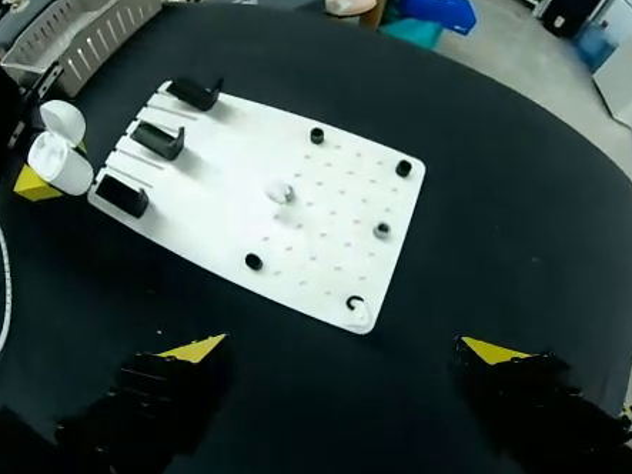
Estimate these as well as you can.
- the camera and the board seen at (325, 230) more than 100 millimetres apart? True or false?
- True
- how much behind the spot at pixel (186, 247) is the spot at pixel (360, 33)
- 89 millimetres
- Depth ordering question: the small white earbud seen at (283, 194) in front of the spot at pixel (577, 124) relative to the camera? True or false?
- True
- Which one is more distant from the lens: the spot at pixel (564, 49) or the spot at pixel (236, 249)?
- The spot at pixel (564, 49)
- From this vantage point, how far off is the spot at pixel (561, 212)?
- 250 millimetres
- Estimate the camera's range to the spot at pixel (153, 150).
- 240 millimetres
